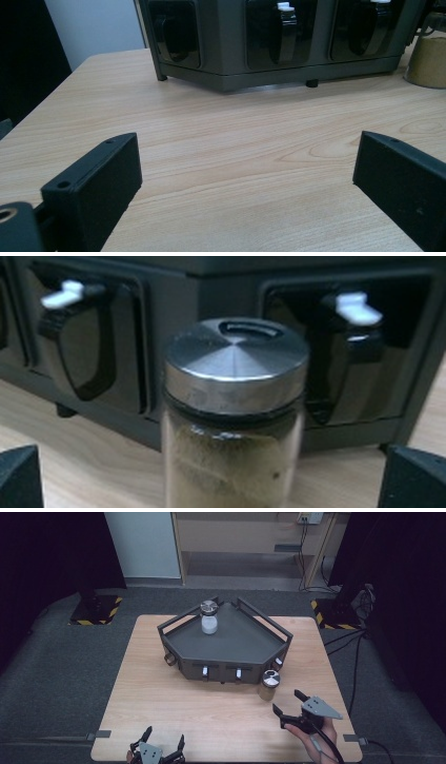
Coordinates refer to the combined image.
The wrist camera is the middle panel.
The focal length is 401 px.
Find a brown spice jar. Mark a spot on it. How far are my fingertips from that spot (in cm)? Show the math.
Where the fingertips would meet: at (205, 461), depth ≈ 11.2 cm
Brown spice jar: at (232, 466), depth ≈ 14.0 cm
Forward = object depth − fingertip depth = 14.0 − 11.2 = 2.8 cm
Right of the fingertips ≈ 1.2 cm
Down from the fingertips ≈ 0.4 cm
Total distance = √(forward² + right² + down²) = √(2.8² + 1.2² + 0.4²) = 3.1 cm
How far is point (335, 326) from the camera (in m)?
0.16
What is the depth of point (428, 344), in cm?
19.2
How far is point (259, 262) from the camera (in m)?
0.16
